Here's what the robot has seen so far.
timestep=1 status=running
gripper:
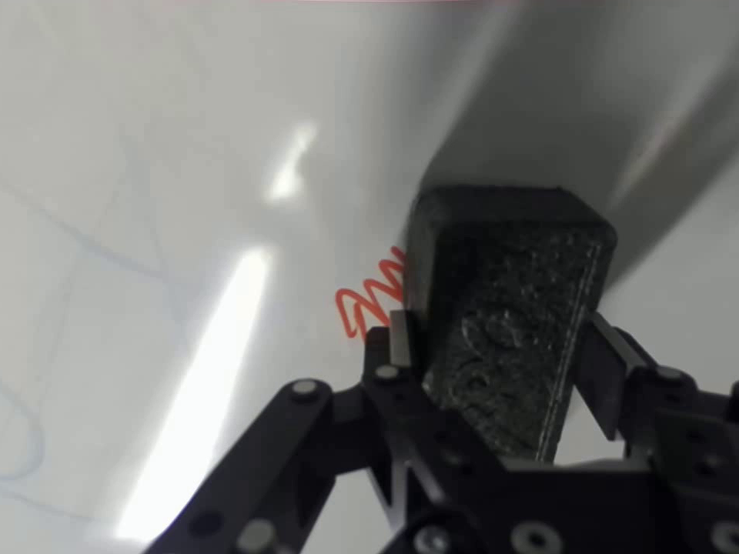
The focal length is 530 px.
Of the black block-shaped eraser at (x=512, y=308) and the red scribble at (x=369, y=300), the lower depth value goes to the black block-shaped eraser.
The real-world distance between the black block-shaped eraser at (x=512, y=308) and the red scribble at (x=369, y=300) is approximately 5.3 cm.
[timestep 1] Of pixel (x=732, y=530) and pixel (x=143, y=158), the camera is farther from pixel (x=143, y=158).
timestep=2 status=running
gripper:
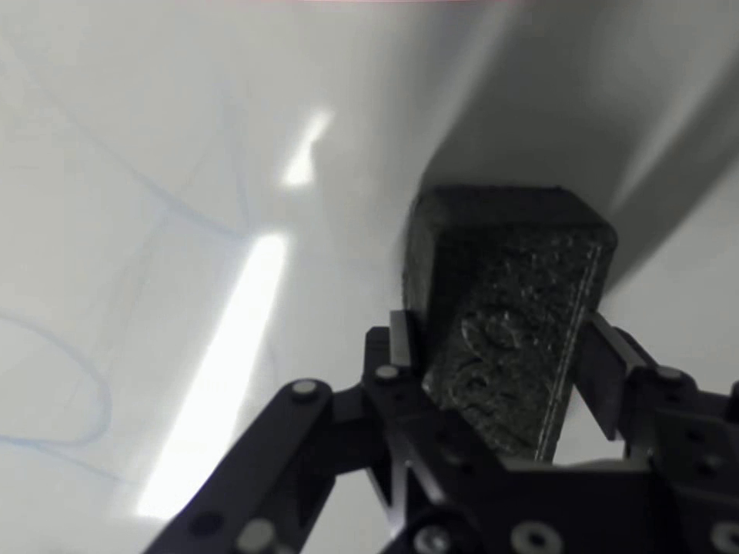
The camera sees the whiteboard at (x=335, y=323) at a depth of 17.8 cm.
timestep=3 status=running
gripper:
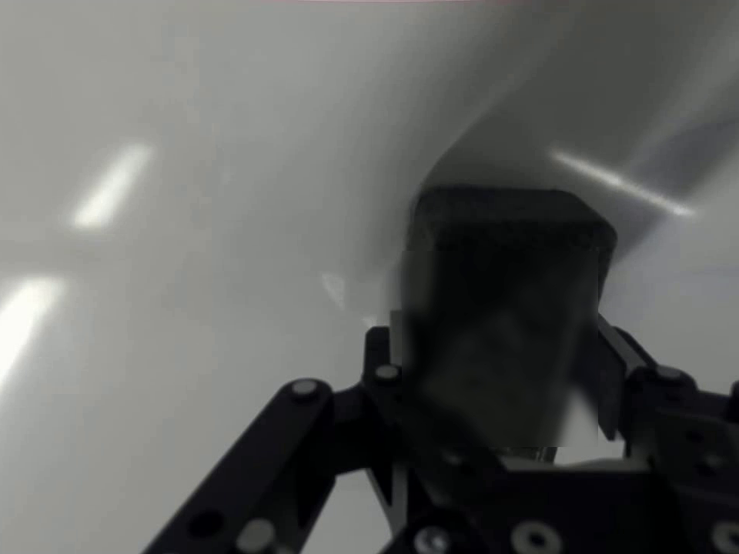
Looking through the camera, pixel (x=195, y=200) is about 17.8 cm away.
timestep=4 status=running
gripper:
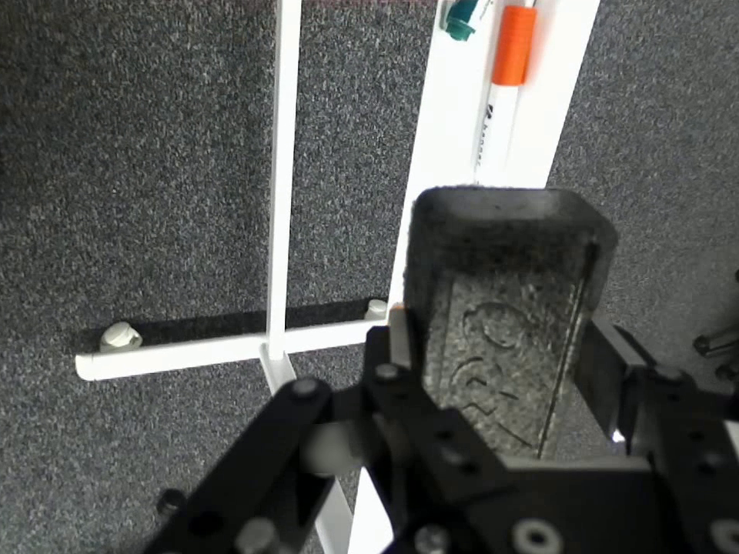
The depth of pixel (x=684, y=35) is 134.2 cm.
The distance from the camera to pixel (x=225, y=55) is 97.4 cm.
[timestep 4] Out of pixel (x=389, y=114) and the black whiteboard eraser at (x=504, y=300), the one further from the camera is pixel (x=389, y=114).
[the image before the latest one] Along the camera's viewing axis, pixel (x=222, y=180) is 17.5 cm out.
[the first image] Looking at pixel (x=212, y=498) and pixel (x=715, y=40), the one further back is pixel (x=715, y=40).
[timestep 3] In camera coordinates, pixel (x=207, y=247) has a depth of 18.5 cm.
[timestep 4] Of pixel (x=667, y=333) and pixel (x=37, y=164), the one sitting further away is pixel (x=667, y=333).
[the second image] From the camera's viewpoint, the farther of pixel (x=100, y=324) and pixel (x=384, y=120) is pixel (x=100, y=324).
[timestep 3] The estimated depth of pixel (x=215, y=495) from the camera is 9.0 cm.
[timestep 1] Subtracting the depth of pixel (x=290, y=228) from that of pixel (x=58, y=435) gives 3.6 cm.
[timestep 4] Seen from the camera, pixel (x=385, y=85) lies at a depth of 111.4 cm.
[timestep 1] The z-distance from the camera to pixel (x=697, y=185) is 15.9 cm.
